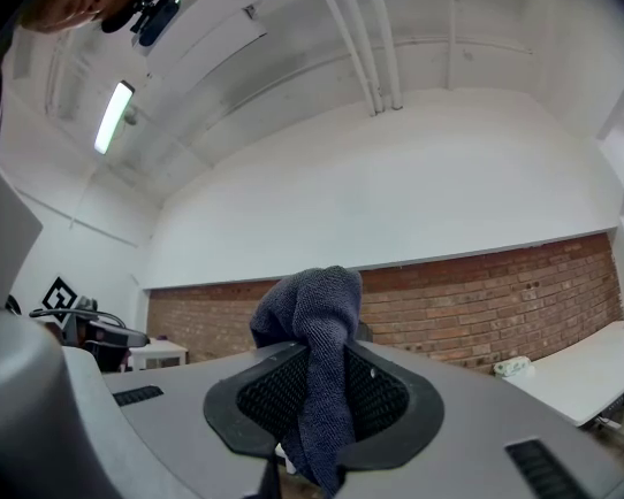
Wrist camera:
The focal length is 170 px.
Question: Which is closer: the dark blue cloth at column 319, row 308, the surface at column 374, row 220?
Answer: It's the dark blue cloth at column 319, row 308.

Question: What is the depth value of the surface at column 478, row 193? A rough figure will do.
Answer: Somewhere near 69 centimetres.

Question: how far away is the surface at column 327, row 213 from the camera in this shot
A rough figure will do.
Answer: Roughly 105 centimetres.

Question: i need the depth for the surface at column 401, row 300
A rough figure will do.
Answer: Estimated at 85 centimetres.

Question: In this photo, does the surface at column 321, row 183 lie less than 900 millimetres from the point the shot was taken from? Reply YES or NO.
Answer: NO

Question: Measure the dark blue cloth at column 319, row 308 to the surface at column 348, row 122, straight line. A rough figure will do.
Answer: The distance is about 168 centimetres.

